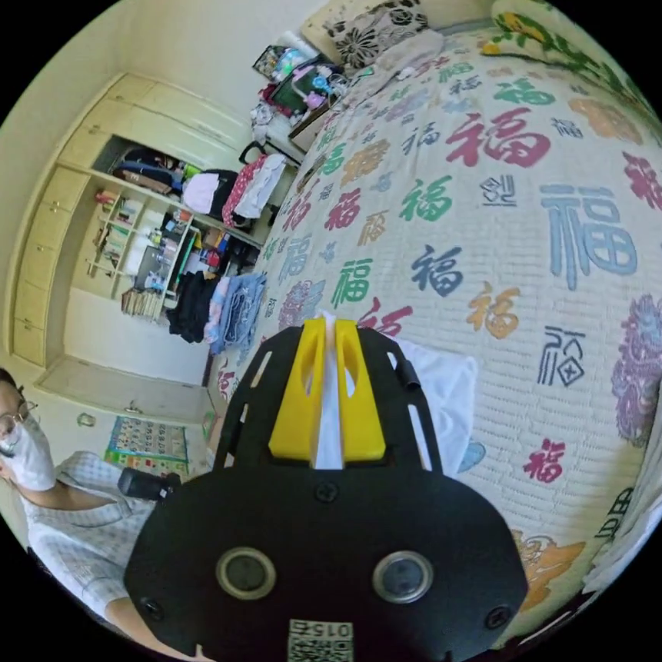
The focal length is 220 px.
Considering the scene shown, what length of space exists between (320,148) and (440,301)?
960mm

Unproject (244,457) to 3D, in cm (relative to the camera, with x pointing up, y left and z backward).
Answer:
(-3.9, 2.6, -5.7)

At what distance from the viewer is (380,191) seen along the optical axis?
15.84 inches

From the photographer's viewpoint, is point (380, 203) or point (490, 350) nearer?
point (490, 350)

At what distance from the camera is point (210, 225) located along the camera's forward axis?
1861 millimetres

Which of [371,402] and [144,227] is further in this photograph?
[144,227]

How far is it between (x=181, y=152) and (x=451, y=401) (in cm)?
261.7

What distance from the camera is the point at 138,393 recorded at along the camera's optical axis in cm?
176.6

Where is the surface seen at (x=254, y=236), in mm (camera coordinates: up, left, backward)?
(1064, 869, -2202)

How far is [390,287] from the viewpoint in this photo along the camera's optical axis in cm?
33.1

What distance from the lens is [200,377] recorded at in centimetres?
262.7

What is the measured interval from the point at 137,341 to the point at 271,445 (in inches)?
120.00

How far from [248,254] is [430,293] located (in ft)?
7.954

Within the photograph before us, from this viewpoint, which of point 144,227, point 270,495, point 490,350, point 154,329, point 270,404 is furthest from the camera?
point 154,329

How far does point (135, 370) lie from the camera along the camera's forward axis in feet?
6.687

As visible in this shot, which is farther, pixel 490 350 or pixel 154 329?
pixel 154 329

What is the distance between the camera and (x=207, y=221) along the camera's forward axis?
180.1 cm

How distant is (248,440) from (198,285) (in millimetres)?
709

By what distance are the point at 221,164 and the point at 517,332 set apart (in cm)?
256.9

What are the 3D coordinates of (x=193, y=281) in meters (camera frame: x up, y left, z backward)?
(0.158, 0.444, -0.600)

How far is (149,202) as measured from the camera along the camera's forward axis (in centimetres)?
162.5

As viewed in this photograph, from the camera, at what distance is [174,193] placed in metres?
1.600

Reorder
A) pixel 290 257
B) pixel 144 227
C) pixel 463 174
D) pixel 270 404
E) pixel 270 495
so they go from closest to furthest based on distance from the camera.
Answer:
pixel 270 495
pixel 270 404
pixel 463 174
pixel 290 257
pixel 144 227
